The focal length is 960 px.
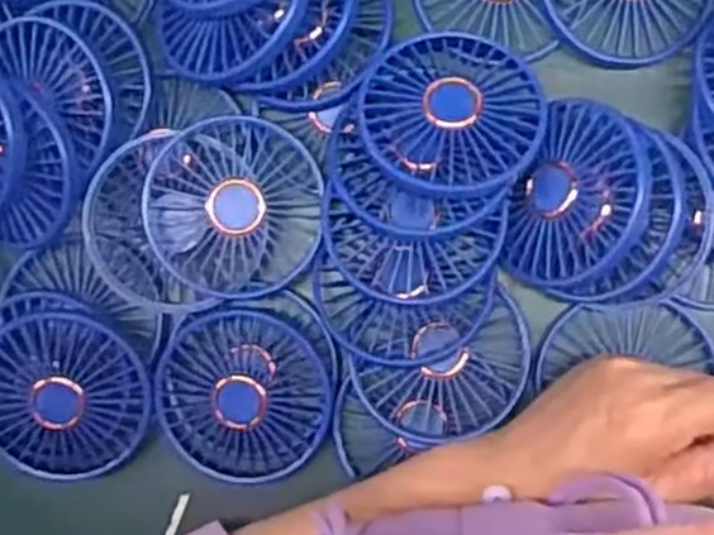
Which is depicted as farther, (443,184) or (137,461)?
(137,461)

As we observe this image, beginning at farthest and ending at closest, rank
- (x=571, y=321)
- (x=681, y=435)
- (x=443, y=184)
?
(x=571, y=321), (x=443, y=184), (x=681, y=435)

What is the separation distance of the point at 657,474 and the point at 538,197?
134 mm

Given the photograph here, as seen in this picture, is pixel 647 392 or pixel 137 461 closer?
pixel 647 392

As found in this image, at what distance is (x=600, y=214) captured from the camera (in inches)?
17.22

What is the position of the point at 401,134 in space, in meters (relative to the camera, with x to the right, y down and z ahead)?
(0.021, -0.062, 0.448)

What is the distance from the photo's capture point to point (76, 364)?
0.486m

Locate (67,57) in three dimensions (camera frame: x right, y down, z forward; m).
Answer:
(-0.145, -0.106, 0.482)

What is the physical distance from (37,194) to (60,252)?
36mm

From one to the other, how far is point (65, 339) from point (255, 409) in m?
0.102

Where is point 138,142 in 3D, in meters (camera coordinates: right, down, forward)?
(-0.109, -0.063, 0.480)

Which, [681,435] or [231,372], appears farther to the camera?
[231,372]

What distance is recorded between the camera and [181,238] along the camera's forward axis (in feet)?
1.598

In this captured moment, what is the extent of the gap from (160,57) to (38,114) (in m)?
0.068

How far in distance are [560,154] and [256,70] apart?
0.492 ft

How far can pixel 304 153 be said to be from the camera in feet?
1.564

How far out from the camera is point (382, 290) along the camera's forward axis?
460mm

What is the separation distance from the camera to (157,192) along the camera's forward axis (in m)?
0.476

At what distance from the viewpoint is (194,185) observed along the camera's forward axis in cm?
48.0

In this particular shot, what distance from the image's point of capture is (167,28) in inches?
19.21

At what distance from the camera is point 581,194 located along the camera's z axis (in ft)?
1.456

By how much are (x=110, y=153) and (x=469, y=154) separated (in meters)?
0.177

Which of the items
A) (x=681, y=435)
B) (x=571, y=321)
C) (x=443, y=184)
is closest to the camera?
(x=681, y=435)
